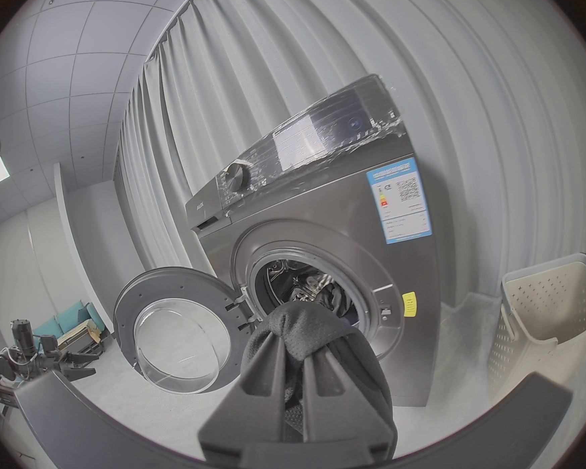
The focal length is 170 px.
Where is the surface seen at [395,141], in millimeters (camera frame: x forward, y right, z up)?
(190, 132, 120)

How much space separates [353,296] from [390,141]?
0.266 m

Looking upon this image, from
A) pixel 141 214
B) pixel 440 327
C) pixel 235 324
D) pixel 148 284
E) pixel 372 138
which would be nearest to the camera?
pixel 372 138

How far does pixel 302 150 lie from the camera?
0.825ft

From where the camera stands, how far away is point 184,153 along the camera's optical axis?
3.685 feet

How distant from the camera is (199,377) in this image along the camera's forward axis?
0.432m

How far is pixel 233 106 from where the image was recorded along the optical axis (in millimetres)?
813

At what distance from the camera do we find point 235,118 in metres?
0.824

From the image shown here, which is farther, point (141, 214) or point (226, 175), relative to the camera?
point (141, 214)

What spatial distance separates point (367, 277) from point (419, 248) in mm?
100

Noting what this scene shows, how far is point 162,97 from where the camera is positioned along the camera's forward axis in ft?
3.539

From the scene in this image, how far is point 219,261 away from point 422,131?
0.849 meters

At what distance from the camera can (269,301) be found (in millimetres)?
519

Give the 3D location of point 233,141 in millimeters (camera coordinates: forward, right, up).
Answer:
(901, -337, 533)

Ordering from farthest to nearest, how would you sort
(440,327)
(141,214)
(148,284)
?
1. (141,214)
2. (148,284)
3. (440,327)

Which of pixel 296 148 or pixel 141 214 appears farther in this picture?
pixel 141 214

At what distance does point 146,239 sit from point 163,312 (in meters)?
2.216

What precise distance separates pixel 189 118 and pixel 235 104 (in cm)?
45.9

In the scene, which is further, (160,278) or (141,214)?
(141,214)

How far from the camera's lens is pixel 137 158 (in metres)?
1.426

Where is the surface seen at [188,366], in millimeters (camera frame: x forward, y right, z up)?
(418, -334, -422)

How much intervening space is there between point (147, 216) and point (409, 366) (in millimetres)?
2381

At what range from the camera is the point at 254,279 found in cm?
44.7
